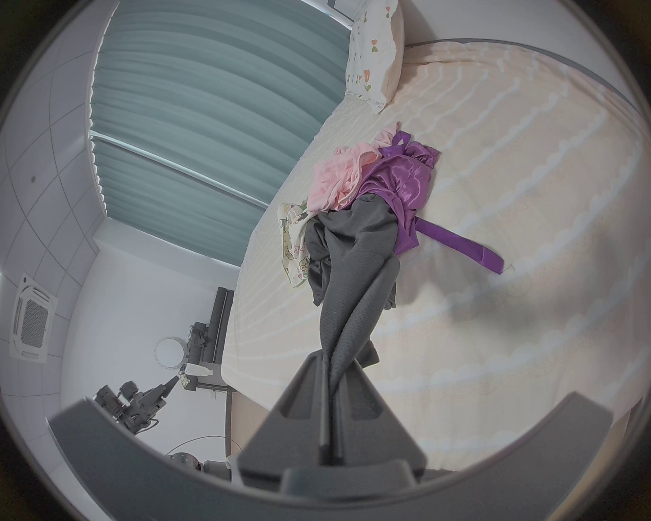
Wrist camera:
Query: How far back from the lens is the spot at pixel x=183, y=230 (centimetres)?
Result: 216.2cm or so.
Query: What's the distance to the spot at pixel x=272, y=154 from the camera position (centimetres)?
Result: The camera is 144.9cm from the spot at pixel x=272, y=154.
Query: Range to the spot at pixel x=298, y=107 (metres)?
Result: Roughly 1.118m.
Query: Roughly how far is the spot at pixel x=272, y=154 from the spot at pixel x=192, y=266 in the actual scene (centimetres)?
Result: The distance is about 224.5cm.
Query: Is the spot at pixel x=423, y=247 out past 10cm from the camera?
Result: yep
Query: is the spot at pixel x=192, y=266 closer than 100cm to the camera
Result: nope
